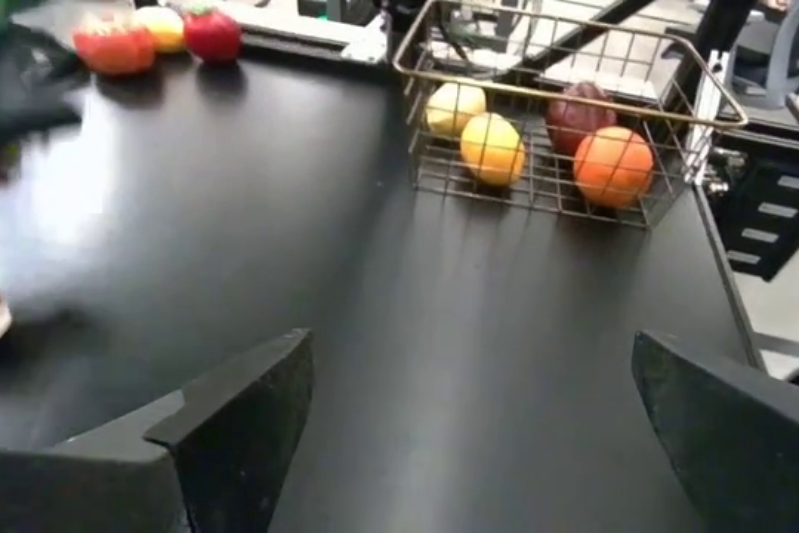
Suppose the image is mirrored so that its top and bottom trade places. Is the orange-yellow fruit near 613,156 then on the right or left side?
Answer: Right
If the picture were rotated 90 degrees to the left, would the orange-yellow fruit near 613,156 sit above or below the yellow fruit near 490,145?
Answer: Above
